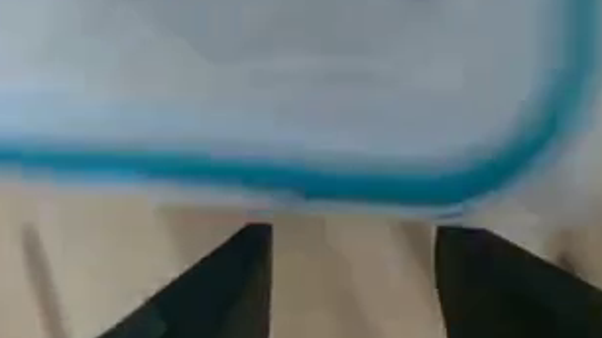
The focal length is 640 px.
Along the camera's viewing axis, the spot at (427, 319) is 15.8 centimeters out.
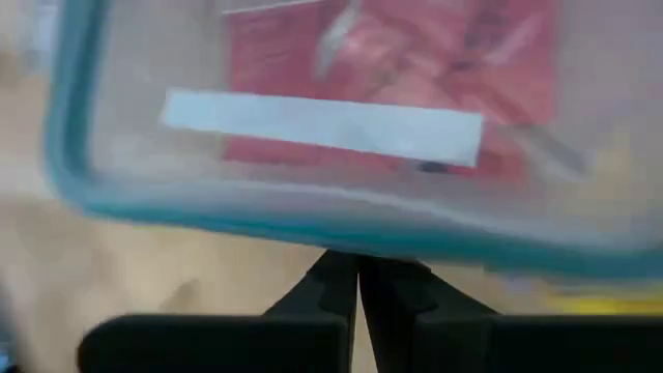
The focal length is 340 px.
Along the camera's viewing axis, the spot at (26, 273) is 20.8 centimeters out.
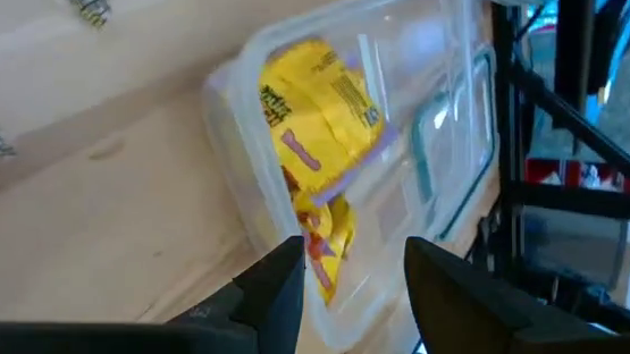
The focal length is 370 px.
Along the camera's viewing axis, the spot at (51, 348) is 3.6 centimeters out.
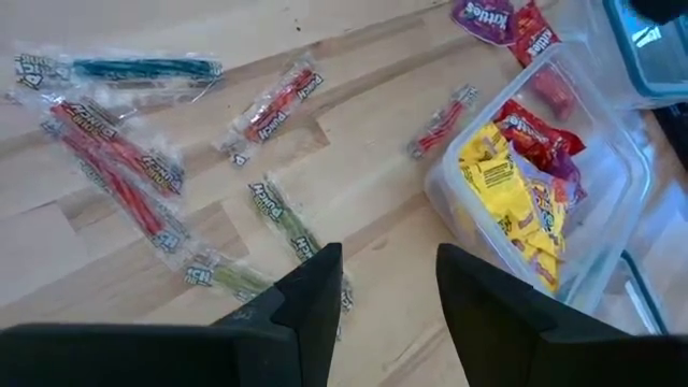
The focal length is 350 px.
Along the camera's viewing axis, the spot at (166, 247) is 22.5 centimeters out.
